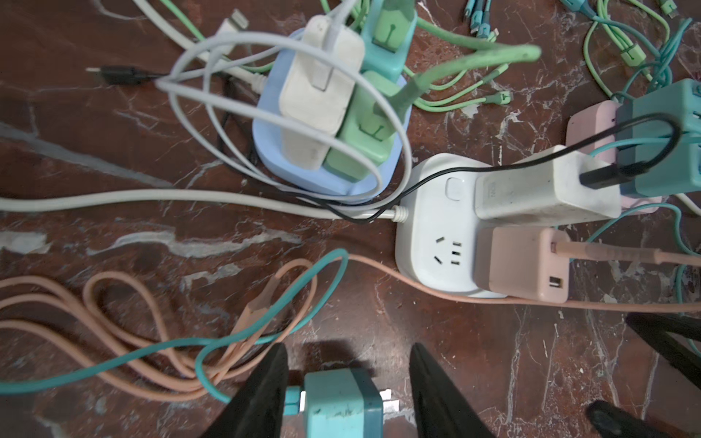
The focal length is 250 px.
| Up/down to aim the jaws at the teal plug (camera frame) | down |
| fingertip approach offset of the white socket (cm) | 9.0 |
| the teal plug offset from the fingertips along pointing direction (cm) | 2.1 |
| required lateral move for the white socket | right |
| the teal plug left-right offset relative to the gripper (cm) | left by 0.3 |
